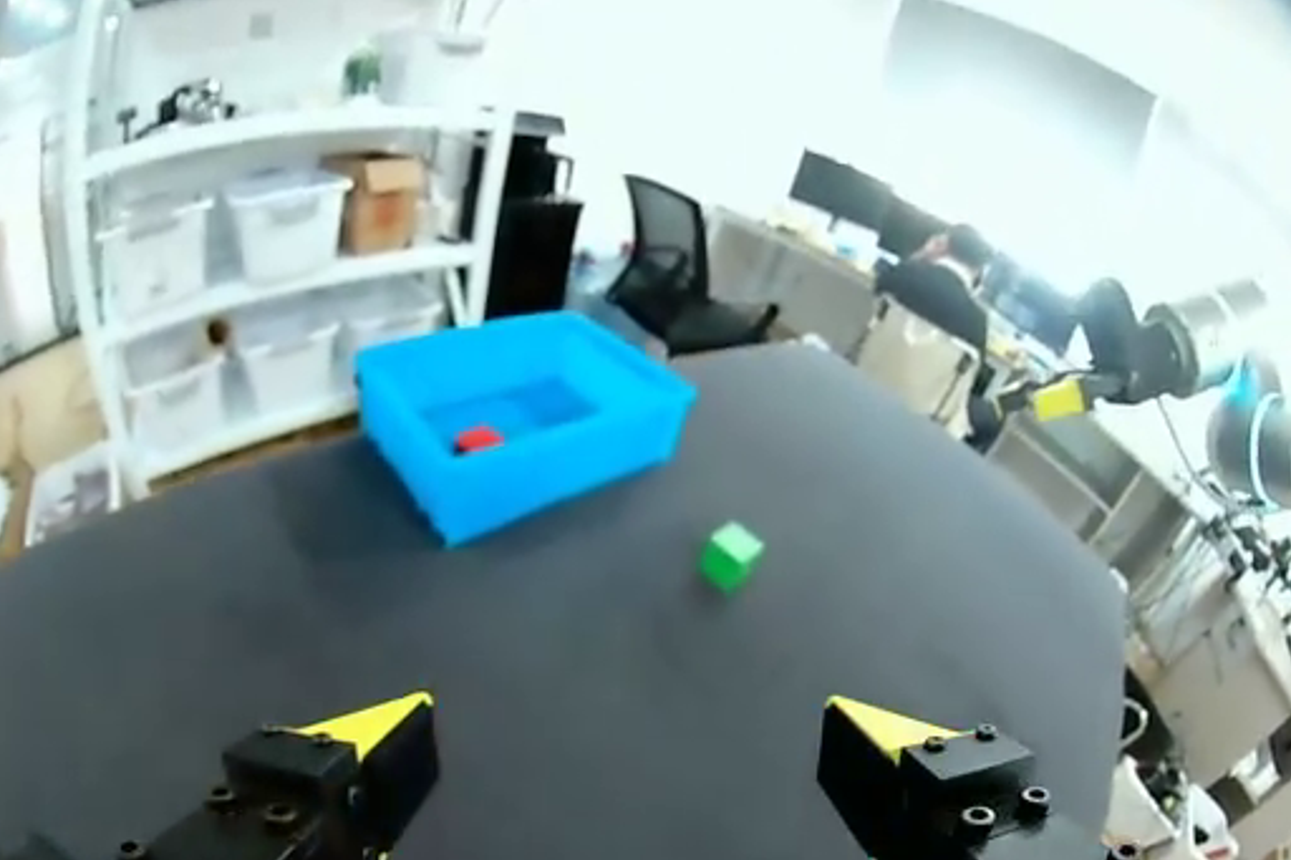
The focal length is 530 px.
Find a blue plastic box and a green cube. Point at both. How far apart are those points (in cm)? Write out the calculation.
Blue plastic box: pixel (568, 440), depth ≈ 35.4 cm
Green cube: pixel (732, 553), depth ≈ 35.8 cm
Gap across the image ≈ 13.5 cm
Depth gap = 35.8 − 35.4 = 0.4 cm
Total distance = √(gap across the image² + depth gap²) = √(13.5² + 0.4²) = 13.5 cm
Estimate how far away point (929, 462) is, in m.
0.635
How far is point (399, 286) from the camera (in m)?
1.494
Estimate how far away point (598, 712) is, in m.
0.274
